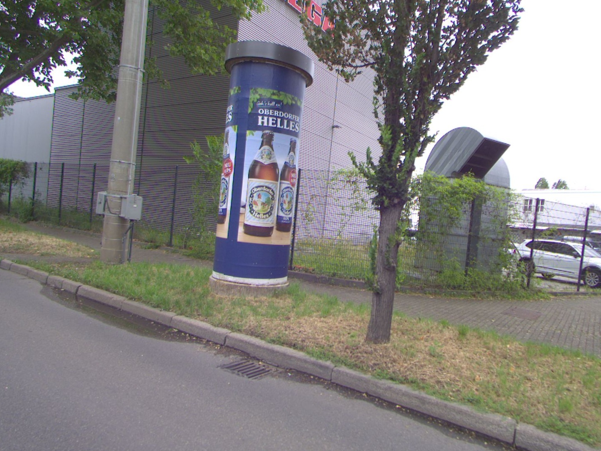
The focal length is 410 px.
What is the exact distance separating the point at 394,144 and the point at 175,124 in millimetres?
15531

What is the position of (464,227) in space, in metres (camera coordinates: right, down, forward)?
(4.69, 0.06, 11.40)

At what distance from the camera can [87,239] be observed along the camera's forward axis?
15650 mm

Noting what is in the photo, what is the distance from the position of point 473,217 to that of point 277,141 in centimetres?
562

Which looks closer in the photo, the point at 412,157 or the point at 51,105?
the point at 412,157

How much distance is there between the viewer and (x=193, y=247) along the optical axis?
1304 centimetres

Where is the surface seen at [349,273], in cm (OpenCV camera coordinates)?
(129, 120, 1069)

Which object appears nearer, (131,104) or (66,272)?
(66,272)

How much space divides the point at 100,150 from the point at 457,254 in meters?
19.2

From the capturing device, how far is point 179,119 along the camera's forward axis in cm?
1844

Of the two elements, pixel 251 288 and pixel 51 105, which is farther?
pixel 51 105

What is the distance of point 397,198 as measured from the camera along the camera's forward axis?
187 inches

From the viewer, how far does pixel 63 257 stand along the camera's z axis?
10.7 m

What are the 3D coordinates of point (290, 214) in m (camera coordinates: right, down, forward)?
(-0.16, -0.19, 7.48)

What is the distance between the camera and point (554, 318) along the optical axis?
8.45m

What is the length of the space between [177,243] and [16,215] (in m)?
11.2

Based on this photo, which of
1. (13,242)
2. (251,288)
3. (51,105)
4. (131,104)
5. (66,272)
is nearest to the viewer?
(251,288)

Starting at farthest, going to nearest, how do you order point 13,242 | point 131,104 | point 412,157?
point 13,242, point 131,104, point 412,157

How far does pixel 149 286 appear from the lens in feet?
24.6

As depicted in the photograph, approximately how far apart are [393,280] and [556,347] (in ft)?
11.3

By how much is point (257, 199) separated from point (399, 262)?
2959 mm

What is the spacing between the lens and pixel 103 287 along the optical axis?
758cm

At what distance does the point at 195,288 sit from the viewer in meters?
7.46
